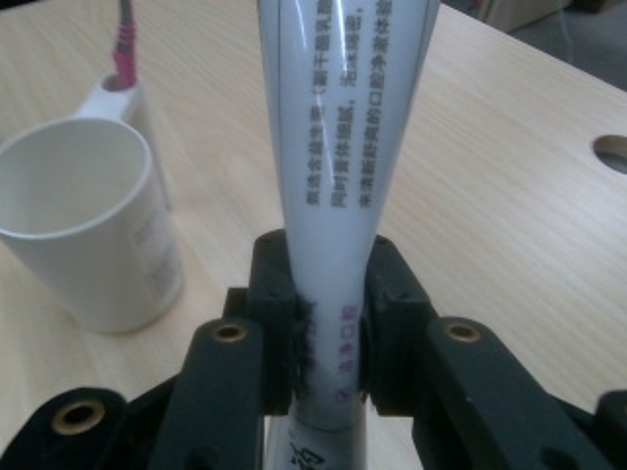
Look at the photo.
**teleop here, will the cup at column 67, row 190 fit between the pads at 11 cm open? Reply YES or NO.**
YES

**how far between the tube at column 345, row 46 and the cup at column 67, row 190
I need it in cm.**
20.7

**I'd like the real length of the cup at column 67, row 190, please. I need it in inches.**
4.5

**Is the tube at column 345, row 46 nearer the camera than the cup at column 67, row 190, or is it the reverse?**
tube

